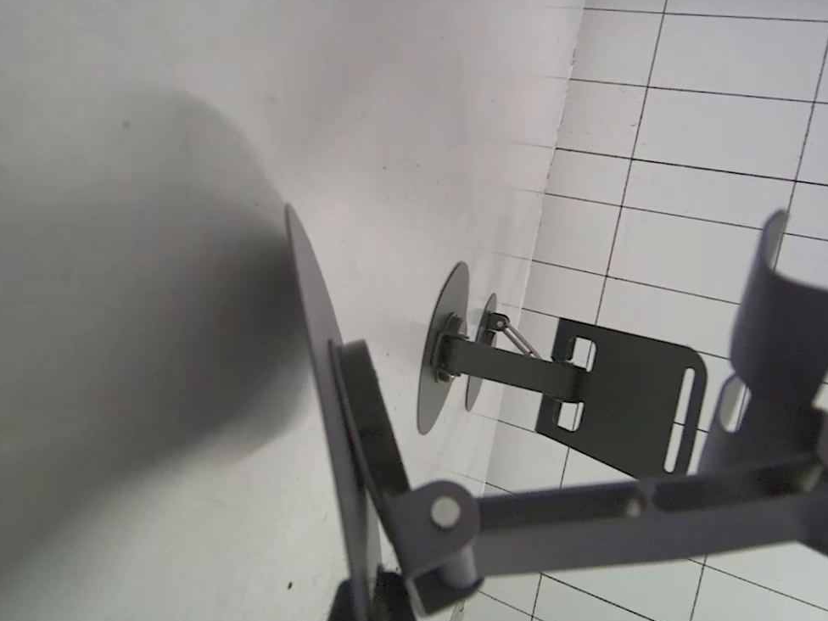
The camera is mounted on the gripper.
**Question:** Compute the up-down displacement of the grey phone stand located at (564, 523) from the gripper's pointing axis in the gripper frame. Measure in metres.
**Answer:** 0.015 m up.

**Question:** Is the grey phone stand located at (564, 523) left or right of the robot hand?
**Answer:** Right.

